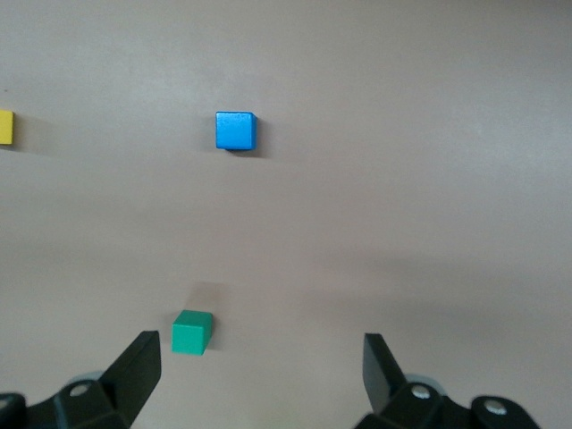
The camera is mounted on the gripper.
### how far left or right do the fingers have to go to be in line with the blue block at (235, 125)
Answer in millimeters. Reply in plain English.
To line the gripper up with the blue block at (235, 125), it needs to move 58 millimeters left.

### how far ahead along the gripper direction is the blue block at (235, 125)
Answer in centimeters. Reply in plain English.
Counting only the direction the gripper points, the blue block at (235, 125) is ahead of the jaw tips by 32.9 centimeters.

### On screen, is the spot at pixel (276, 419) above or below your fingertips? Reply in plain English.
In the picture, the spot at pixel (276, 419) is below the fingertips.

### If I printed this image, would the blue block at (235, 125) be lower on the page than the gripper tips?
No.

